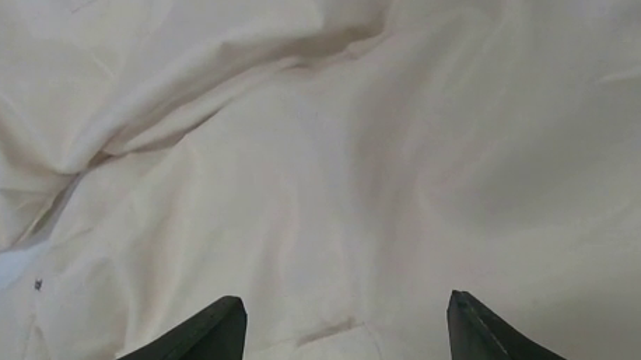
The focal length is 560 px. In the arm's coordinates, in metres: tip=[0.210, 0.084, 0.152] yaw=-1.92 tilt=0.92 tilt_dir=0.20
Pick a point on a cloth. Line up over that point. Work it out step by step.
Cloth: pixel (339, 109)
Where the gripper would land: (515, 242)
Offset right in the image ≈ -0.092 m
Offset up in the image ≈ 0.065 m
Image right, in the arm's axes = (cos(yaw), sin(yaw)) = (cos(-1.92), sin(-1.92)) = (-0.342, -0.940)
Image up, in the arm's axes = (-sin(yaw), cos(yaw)) = (0.940, -0.342)
Move = offset right · image right + offset up · image up = -0.092 · (-0.342, -0.940) + 0.065 · (0.940, -0.342) = (0.093, 0.064) m
Goal = tip + move = (0.210, 0.084) + (0.093, 0.064) = (0.303, 0.148) m
Length of the move = √(0.093² + 0.064²) = 0.113 m
Lined up before the move (within 0.02 m)? 0.113 ≥ 0.02, so no
